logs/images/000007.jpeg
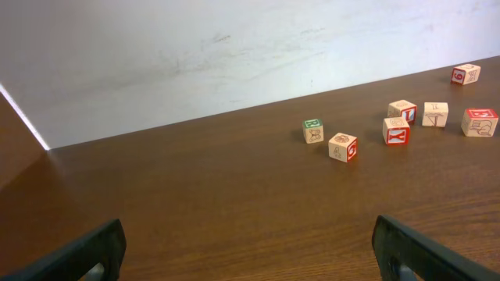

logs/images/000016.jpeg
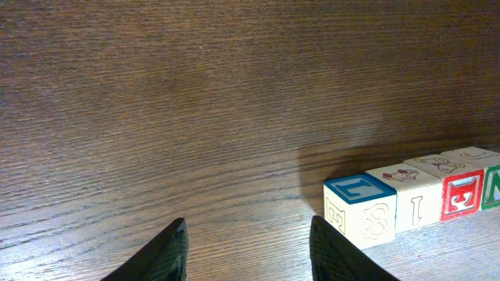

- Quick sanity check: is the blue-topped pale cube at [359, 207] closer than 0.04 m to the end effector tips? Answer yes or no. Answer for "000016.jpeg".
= No.
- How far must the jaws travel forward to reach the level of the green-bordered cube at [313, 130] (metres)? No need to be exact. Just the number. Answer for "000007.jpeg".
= 0.32
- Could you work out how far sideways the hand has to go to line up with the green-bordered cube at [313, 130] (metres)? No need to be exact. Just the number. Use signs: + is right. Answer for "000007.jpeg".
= 0.10
